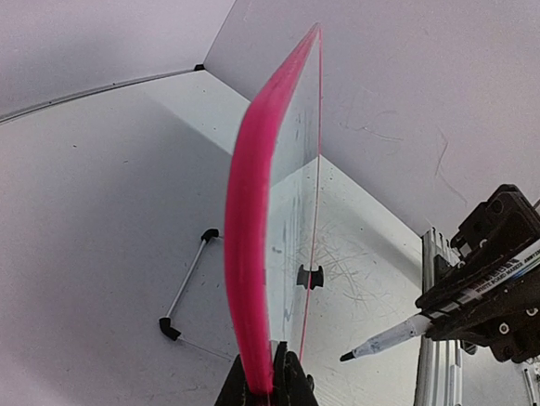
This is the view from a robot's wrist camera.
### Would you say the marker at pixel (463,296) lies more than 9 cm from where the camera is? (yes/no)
Yes.

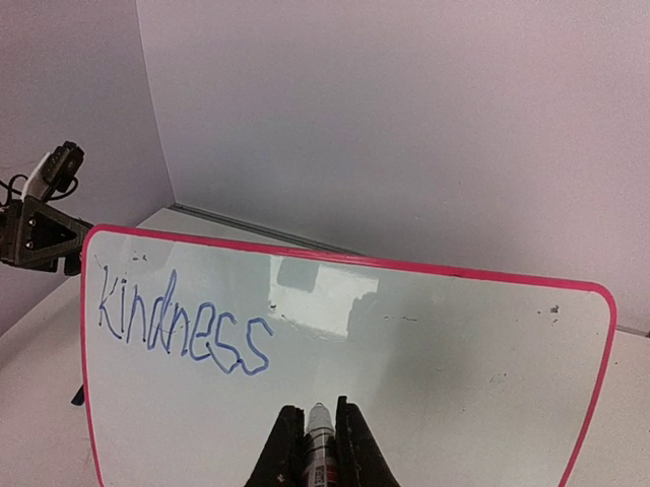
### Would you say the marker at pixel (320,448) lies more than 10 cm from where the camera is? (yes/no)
No.

